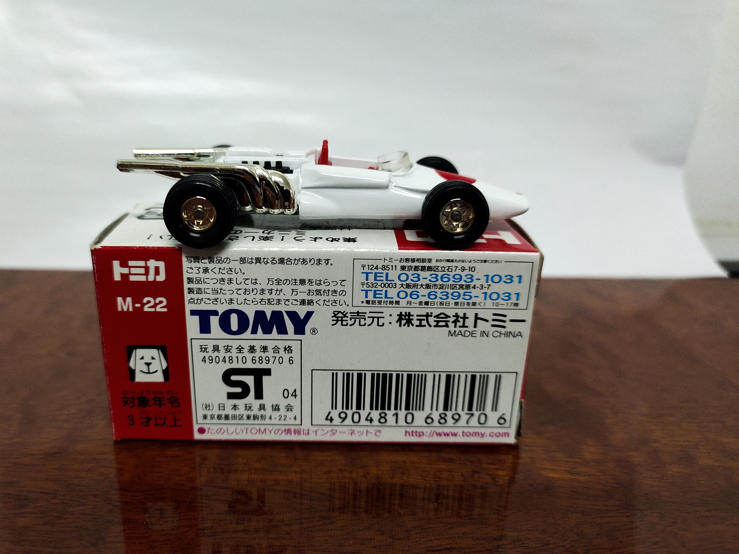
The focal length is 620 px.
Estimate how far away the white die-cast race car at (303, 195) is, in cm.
12.1
